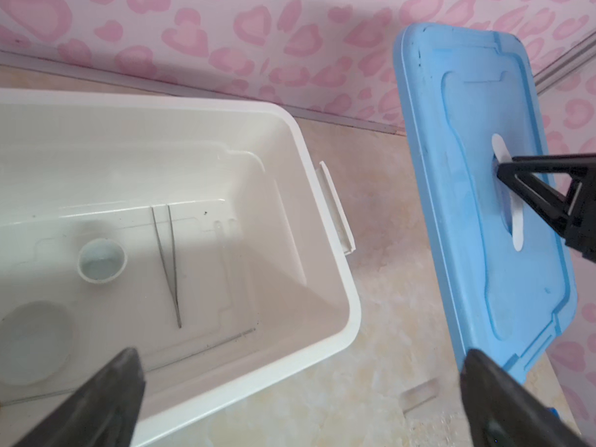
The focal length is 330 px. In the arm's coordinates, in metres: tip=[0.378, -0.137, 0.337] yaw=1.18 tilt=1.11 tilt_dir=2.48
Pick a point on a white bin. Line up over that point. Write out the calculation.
White bin: at (68, 99)
Where the gripper would land: (175, 393)
Offset right in the picture ≈ -0.119 m
Offset up in the picture ≈ 0.183 m
Picture right, in the arm's axes = (cos(yaw), sin(yaw)) = (cos(1.18), sin(1.18)) = (0.381, 0.925)
Picture up, in the arm's axes = (-sin(yaw), cos(yaw)) = (-0.925, 0.381)
Move = offset right * picture right + offset up * picture up = -0.119 * (0.381, 0.925) + 0.183 * (-0.925, 0.381) = (-0.215, -0.040) m
Goal = tip + move = (0.378, -0.137) + (-0.215, -0.040) = (0.163, -0.177) m
Length of the move = sqrt((-0.215)^2 + (-0.040)^2) = 0.219 m
Lined up already (within 0.02 m)? 0.219 >= 0.02, so no
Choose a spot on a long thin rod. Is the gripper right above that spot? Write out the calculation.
Long thin rod: at (231, 339)
Where the gripper would land: (175, 393)
Offset right in the picture ≈ 0.085 m
Offset up in the picture ≈ 0.057 m
Picture right, in the arm's axes = (cos(yaw), sin(yaw)) = (cos(1.18), sin(1.18)) = (0.381, 0.925)
Picture up, in the arm's axes = (-sin(yaw), cos(yaw)) = (-0.925, 0.381)
Move = offset right * picture right + offset up * picture up = 0.085 * (0.381, 0.925) + 0.057 * (-0.925, 0.381) = (-0.020, 0.100) m
Goal = tip + move = (0.378, -0.137) + (-0.020, 0.100) = (0.358, -0.037) m
Length of the move = sqrt((-0.020)^2 + 0.100^2) = 0.102 m
Lined up (within 0.02 m)? 0.102 >= 0.02, so no
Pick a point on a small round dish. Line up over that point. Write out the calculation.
Small round dish: at (102, 260)
Where the gripper would land: (175, 393)
Offset right in the picture ≈ -0.071 m
Offset up in the picture ≈ 0.117 m
Picture right, in the arm's axes = (cos(yaw), sin(yaw)) = (cos(1.18), sin(1.18)) = (0.381, 0.925)
Picture up, in the arm's axes = (-sin(yaw), cos(yaw)) = (-0.925, 0.381)
Move = offset right * picture right + offset up * picture up = -0.071 * (0.381, 0.925) + 0.117 * (-0.925, 0.381) = (-0.135, -0.021) m
Goal = tip + move = (0.378, -0.137) + (-0.135, -0.021) = (0.243, -0.158) m
Length of the move = sqrt((-0.135)^2 + (-0.021)^2) = 0.137 m
Lined up already (within 0.02 m)? 0.137 >= 0.02, so no
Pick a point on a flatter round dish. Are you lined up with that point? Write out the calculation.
Flatter round dish: at (31, 341)
Where the gripper would land: (175, 393)
Offset right in the picture ≈ -0.107 m
Offset up in the picture ≈ 0.041 m
Picture right, in the arm's axes = (cos(yaw), sin(yaw)) = (cos(1.18), sin(1.18)) = (0.381, 0.925)
Picture up, in the arm's axes = (-sin(yaw), cos(yaw)) = (-0.925, 0.381)
Move = offset right * picture right + offset up * picture up = -0.107 * (0.381, 0.925) + 0.041 * (-0.925, 0.381) = (-0.079, -0.083) m
Goal = tip + move = (0.378, -0.137) + (-0.079, -0.083) = (0.299, -0.220) m
Length of the move = sqrt((-0.079)^2 + (-0.083)^2) = 0.115 m
Lined up (within 0.02 m)? 0.115 >= 0.02, so no
